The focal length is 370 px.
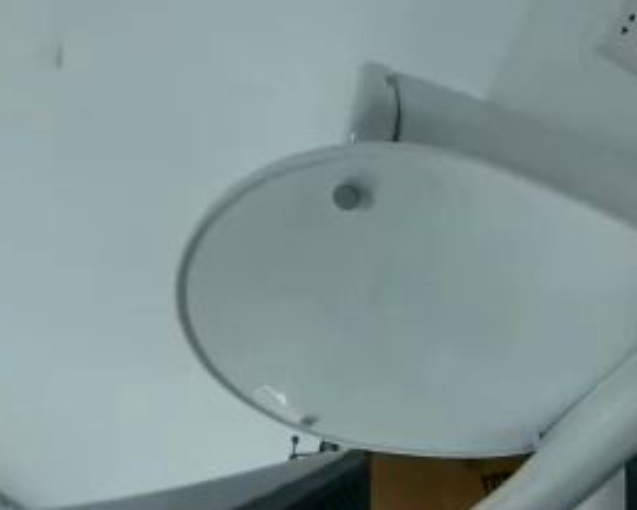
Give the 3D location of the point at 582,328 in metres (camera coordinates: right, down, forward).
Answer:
(0.198, 0.058, 0.230)

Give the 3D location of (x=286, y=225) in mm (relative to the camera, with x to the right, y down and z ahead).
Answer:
(-18, -16, 222)

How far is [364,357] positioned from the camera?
29.1 cm

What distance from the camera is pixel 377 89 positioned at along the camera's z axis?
0.213 metres

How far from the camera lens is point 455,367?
0.928 ft

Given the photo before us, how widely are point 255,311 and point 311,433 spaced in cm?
19.7

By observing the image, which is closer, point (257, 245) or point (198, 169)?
point (257, 245)

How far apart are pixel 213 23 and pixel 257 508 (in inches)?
16.18

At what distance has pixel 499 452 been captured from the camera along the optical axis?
388 mm

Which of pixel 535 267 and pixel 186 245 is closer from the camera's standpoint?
pixel 535 267

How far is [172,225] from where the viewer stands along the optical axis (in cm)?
52.1

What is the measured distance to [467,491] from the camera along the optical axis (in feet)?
1.454

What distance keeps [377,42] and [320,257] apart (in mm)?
248

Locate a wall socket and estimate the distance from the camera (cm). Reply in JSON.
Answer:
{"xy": [633, 28], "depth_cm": 26.9}

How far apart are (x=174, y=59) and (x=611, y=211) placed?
42.5 cm

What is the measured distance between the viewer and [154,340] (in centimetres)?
68.9

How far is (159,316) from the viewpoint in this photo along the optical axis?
2.110 feet

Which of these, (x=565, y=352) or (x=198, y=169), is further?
(x=198, y=169)
